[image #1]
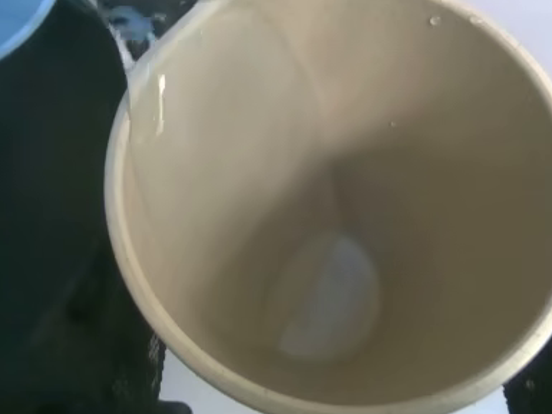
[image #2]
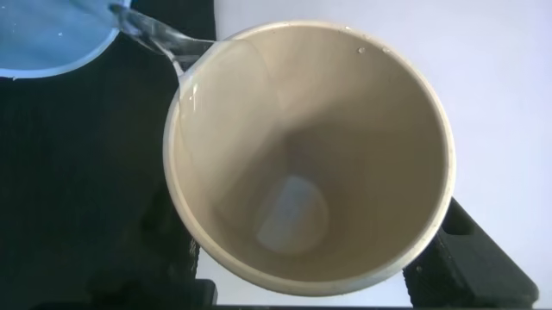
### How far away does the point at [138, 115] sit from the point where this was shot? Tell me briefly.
Roughly 252 millimetres from the viewpoint.

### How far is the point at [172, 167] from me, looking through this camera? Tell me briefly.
Around 69 millimetres.

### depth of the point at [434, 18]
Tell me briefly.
Roughly 362 millimetres from the viewpoint.

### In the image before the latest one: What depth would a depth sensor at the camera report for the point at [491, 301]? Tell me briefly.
Around 86 millimetres.

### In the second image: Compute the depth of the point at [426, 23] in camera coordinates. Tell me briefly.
361 millimetres.

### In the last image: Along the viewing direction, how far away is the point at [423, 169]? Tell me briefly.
Around 82 millimetres.

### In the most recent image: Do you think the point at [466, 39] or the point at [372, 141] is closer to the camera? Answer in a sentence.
It's the point at [372, 141].

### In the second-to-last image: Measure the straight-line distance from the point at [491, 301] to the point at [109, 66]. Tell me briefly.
Approximately 250 millimetres.

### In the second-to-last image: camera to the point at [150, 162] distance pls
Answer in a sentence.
The camera is 87 millimetres from the point at [150, 162].

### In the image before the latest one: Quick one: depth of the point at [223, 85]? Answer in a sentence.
It's about 97 millimetres away.

